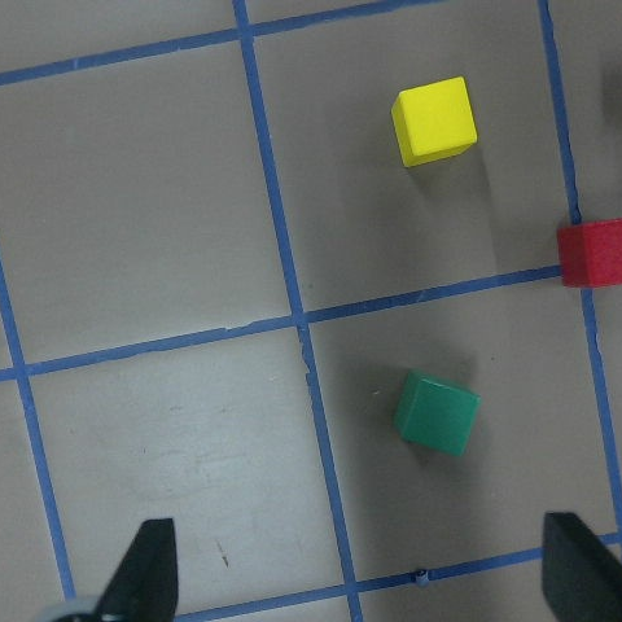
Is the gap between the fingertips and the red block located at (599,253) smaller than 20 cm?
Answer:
No
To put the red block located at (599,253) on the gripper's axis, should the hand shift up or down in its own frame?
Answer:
Up
